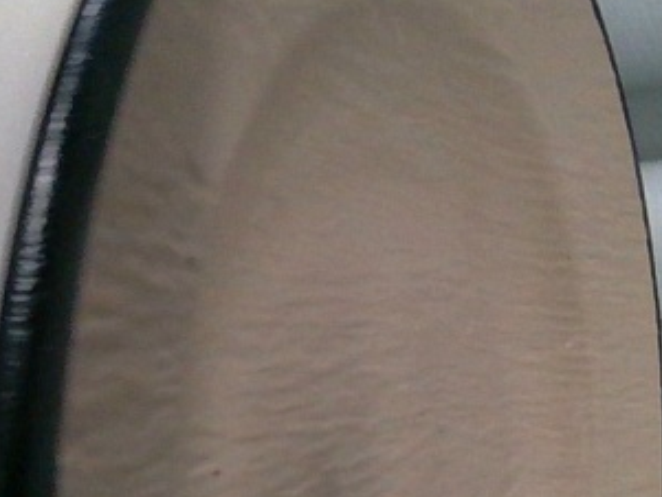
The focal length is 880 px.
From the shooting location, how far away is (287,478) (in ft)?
0.404

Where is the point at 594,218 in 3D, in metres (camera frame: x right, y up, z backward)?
(0.064, 0.007, -0.227)

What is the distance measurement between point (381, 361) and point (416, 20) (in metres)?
0.057

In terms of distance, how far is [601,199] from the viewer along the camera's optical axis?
22.8 cm

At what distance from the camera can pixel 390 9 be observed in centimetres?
14.4

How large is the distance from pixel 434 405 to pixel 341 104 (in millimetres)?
64

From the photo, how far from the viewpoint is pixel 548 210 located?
212 mm

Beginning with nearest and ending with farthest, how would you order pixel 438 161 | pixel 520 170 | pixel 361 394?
1. pixel 361 394
2. pixel 438 161
3. pixel 520 170

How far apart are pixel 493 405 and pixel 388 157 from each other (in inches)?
2.67

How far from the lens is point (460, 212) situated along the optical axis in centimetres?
18.0

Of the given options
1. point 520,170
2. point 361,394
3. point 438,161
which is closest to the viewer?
point 361,394

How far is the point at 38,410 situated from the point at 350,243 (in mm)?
87

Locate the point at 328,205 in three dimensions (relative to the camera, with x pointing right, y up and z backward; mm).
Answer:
(-1, 6, -136)

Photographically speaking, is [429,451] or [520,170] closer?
[429,451]

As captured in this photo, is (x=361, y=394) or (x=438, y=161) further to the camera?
(x=438, y=161)

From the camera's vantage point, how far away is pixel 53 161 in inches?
2.49

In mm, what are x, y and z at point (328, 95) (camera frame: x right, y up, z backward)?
(-1, 22, -132)

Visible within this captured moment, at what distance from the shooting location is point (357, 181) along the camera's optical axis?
5.67 inches

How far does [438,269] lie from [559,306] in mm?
60

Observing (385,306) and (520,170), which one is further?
(520,170)

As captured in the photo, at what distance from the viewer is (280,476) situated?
12.1 centimetres

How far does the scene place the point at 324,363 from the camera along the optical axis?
0.444 ft

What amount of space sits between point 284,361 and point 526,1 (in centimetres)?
9.9
